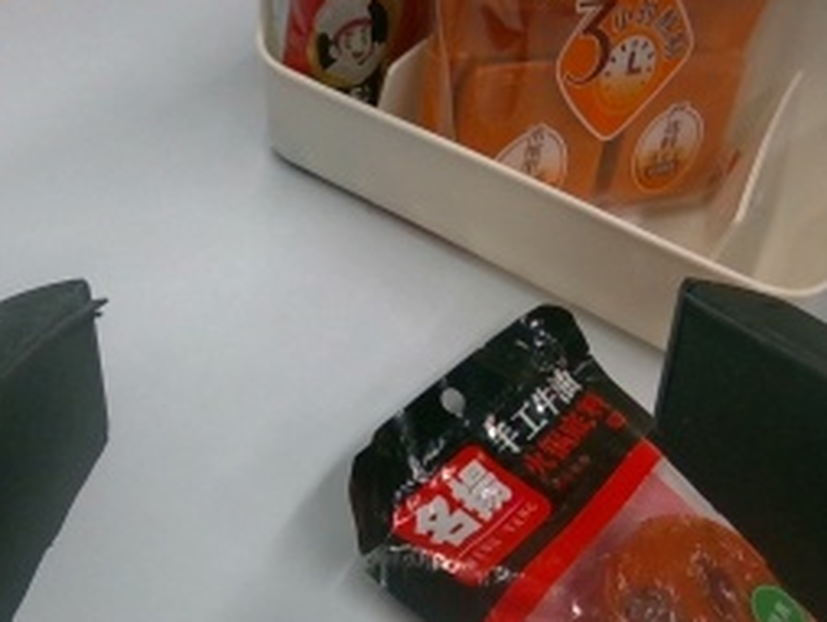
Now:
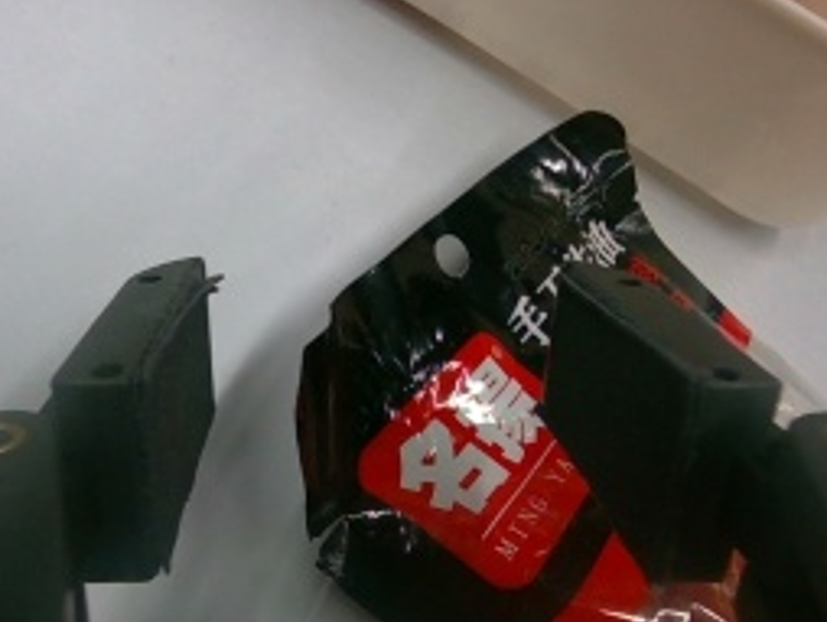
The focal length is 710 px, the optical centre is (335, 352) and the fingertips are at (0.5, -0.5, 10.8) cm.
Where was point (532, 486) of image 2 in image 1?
[494, 532]
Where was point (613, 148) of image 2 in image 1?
[566, 326]
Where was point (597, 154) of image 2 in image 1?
[554, 330]
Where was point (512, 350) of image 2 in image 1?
[491, 454]
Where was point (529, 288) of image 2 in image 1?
[505, 417]
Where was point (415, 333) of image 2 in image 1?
[427, 446]
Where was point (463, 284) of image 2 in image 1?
[459, 417]
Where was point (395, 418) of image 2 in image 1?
[413, 494]
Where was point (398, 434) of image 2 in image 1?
[415, 504]
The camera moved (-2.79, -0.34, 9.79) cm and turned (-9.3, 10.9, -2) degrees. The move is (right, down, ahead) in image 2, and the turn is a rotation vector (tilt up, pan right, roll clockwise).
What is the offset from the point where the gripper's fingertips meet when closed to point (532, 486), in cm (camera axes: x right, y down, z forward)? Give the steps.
Match in image 1: (494, 532)
Lens distortion: small
Corrected for the turn = (494, 532) rotated by (9.3, -10.9, 2) degrees = (350, 413)
Disparity in x = 350 - 532 = -182 px
Pixels from centre = 350 - 335 = 15 px
Depth = (focal length × move right - pixels from centre × move ahead) / disparity = (710 × (-2.79) - 15 × 9.79) / (-182) = (-1980.9 - 146.85) / (-182) = -2127.75 / (-182) = 11.7 cm
Right of the camera = (x - centre x) × depth / focal length = (532 - 335) × 11.7 / 710 = 3.2 cm
Down from the camera = (y - centre y) × depth / focal length = (486 - 352) × 11.7 / 710 = 2.2 cm
Offset = (right, down, depth) - fingertips = (3.2, 2.2, 11.7) - (0.5, -0.5, 10.8) = (2.7, 2.7, 0.9) cm
Between the fingers? no
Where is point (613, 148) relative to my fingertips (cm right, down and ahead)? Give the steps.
Match in image 1: (566, 326)
Lens distortion: small
Corrected for the turn = (566, 326) rotated by (9.3, -10.9, 2) degrees = (429, 218)
Disparity in x = 429 - 613 = -184 px
Pixels from centre = 429 - 335 = 94 px
Depth = (focal length × move right - pixels from centre × move ahead) / disparity = (710 × (-2.79) - 94 × 9.79) / (-184) = (-1980.9 - 920.26) / (-184) = -2901.16 / (-184) = 15.8 cm
Right of the camera = (x - centre x) × depth / focal length = (613 - 335) × 15.8 / 710 = 6.2 cm
Down from the camera = (y - centre y) × depth / focal length = (148 - 352) × 15.8 / 710 = -4.5 cm
Offset = (right, down, depth) - fingertips = (6.2, -4.5, 15.8) - (0.5, -0.5, 10.8) = (5.7, -4.0, 5.0) cm
Between the fingers? no
